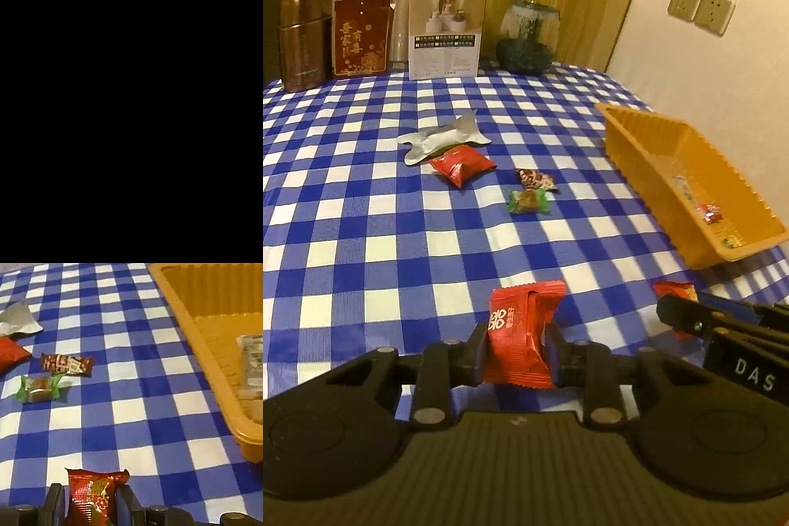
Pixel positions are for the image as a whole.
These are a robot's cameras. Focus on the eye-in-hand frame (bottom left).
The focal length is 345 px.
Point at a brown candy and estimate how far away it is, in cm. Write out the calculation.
Location: (68, 364)
Opposite edges: (40, 362), (92, 368)
Span in pixels = sqrt((92 - 40)^2 + (368 - 362)^2) = 52 px
Physical span: about 5.3 cm
Depth = focal length * physical span / span in pixels = 345 * 5.3 / 52 = 35.2 cm
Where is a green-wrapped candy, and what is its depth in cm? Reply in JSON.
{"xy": [41, 387], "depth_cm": 31.1}
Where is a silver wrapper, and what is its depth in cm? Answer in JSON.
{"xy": [4, 322], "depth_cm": 40.3}
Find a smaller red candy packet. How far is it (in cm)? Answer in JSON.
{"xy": [93, 504], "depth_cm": 13.6}
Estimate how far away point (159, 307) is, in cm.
41.8
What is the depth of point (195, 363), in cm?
32.8
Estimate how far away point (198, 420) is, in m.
0.273
